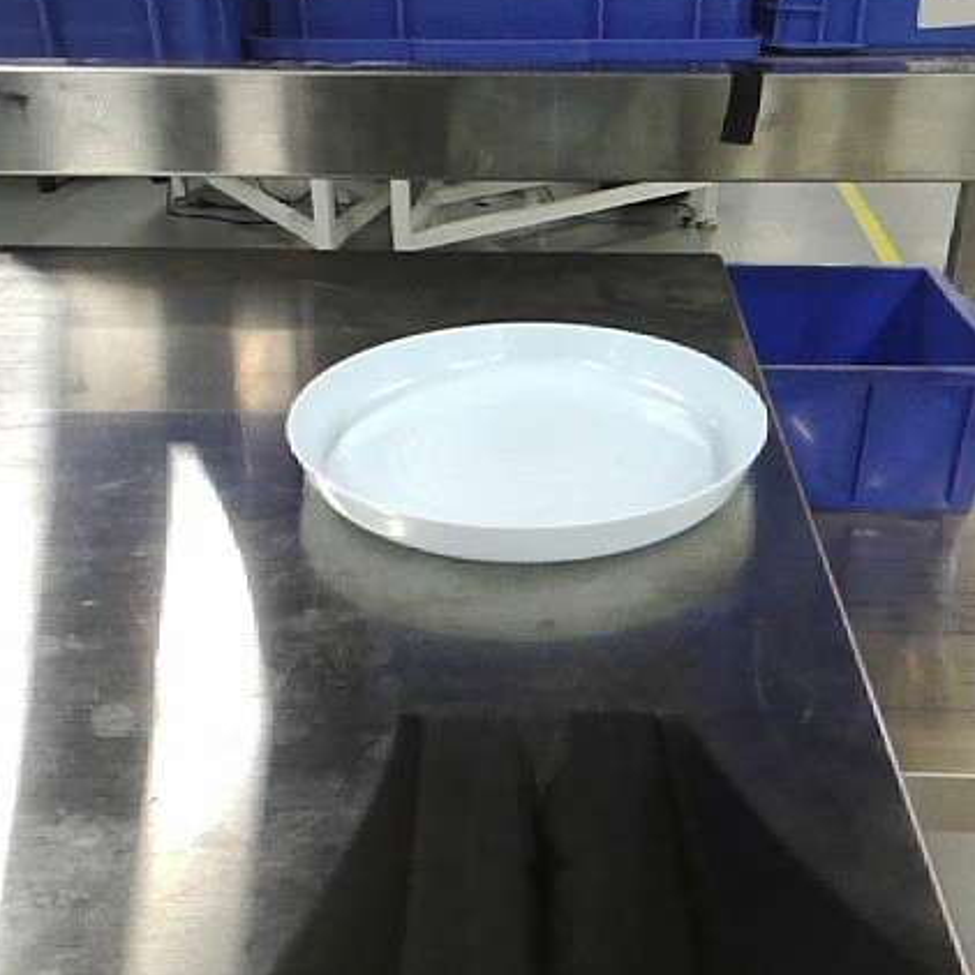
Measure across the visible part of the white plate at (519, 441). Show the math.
Actual size ≈ 17.9 cm
Edges: (289, 441), (761, 441)
Size in the image = 761 - 289 = 472 px
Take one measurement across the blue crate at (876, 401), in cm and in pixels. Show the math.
Actual size ≈ 22.5 cm
Edges: (876, 269), (876, 507)
Size in the image = 507 - 269 = 238 px
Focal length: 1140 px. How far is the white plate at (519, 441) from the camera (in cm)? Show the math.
Depth = focal length × actual size / size in the image = 1140 × 17.9 / 472 = 43.2 cm
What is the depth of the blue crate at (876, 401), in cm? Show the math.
Depth = focal length × actual size / size in the image = 1140 × 22.5 / 238 = 107.8 cm
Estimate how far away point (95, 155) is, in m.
0.67
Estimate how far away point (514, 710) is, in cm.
32.5
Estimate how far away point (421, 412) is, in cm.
48.9
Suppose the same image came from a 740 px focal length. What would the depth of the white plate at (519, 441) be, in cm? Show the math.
Depth = focal length × actual size / size in the image = 740 × 17.9 / 472 = 28.1 cm
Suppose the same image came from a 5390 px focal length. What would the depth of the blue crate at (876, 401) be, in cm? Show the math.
Depth = focal length × actual size / size in the image = 5390 × 22.5 / 238 = 509.6 cm
